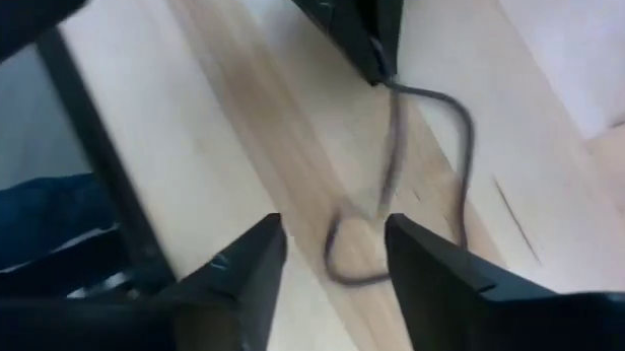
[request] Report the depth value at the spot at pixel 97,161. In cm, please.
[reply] 17.2
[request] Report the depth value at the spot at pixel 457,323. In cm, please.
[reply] 6.6
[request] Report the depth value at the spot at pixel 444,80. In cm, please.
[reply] 13.4
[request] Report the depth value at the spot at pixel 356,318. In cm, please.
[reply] 14.5
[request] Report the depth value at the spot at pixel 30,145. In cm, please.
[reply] 18.0
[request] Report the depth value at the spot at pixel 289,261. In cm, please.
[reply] 15.1
